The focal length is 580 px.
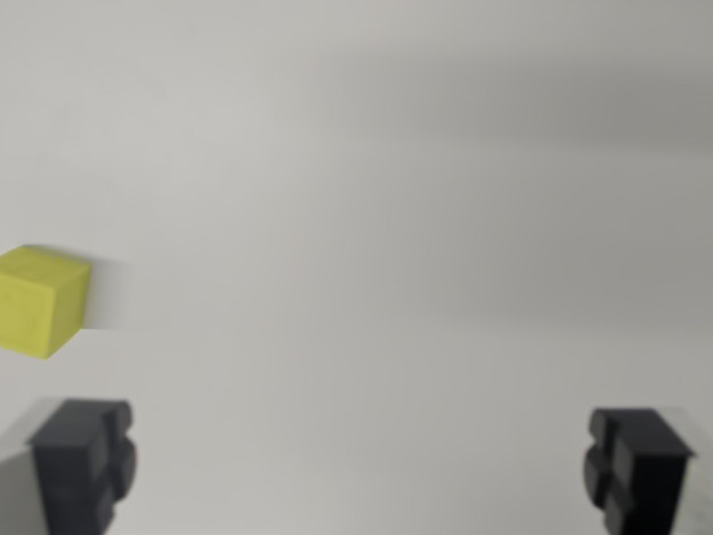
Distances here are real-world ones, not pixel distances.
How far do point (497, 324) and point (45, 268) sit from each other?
32.9 cm

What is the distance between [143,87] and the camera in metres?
0.398

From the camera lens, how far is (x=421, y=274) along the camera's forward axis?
426 mm

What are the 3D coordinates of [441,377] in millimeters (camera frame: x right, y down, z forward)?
(66, 85, 446)

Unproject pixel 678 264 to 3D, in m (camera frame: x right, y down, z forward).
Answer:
(0.231, -0.002, 0.416)

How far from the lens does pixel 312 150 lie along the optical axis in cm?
40.5

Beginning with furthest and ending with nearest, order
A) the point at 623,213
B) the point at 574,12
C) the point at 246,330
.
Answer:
the point at 246,330, the point at 623,213, the point at 574,12

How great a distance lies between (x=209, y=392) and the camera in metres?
0.458

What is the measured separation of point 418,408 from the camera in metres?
0.454

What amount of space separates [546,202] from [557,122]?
0.055 meters

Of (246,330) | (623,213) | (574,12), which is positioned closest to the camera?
(574,12)

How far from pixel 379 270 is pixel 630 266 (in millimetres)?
181

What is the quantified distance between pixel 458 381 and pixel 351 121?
0.211m

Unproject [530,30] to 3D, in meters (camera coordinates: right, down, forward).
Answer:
(0.114, -0.156, 0.380)

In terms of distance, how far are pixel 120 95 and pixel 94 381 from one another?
21.9 centimetres

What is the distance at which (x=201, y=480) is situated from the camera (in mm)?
478

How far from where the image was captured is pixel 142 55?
1.288 ft

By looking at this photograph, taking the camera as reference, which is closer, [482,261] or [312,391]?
[482,261]

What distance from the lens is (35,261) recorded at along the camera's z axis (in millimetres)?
420

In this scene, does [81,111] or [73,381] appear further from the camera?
[73,381]

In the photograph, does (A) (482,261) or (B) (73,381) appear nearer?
(A) (482,261)

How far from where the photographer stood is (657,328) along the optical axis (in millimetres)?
428

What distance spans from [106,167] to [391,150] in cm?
20.1
